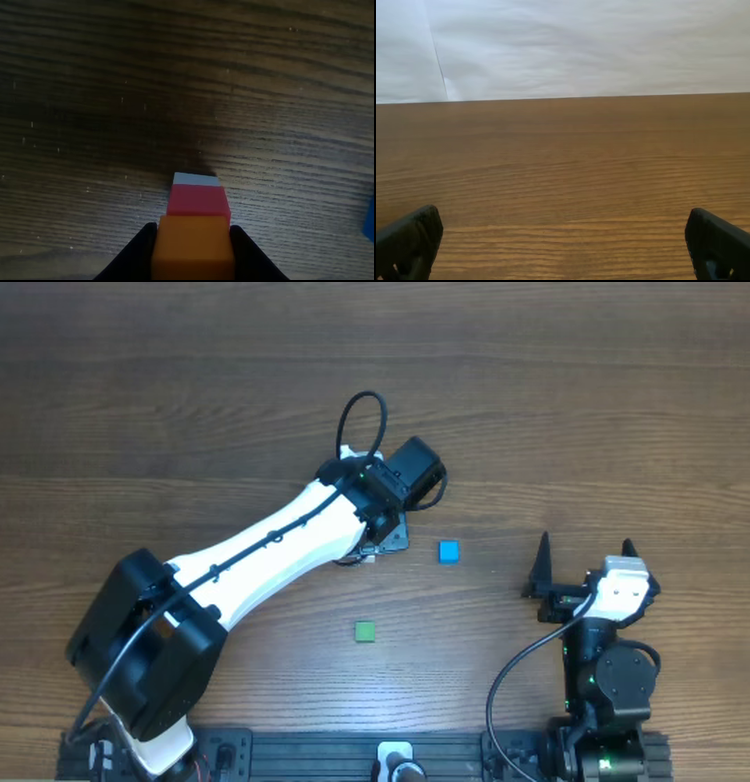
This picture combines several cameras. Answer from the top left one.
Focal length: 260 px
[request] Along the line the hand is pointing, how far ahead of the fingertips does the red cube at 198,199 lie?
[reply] 0.02 m
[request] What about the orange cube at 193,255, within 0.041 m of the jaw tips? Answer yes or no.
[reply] yes
